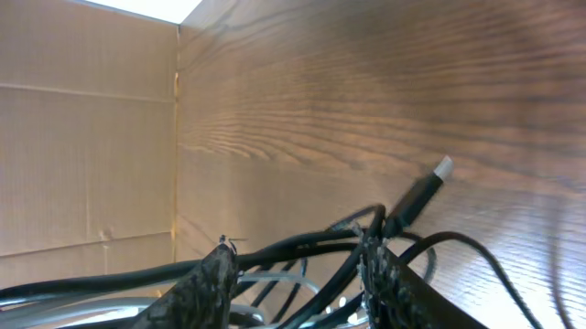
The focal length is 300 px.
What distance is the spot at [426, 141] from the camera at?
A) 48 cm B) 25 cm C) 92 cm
B
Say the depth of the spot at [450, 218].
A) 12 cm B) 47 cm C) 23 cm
C
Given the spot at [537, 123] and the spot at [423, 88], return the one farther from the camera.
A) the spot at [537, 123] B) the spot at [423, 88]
B
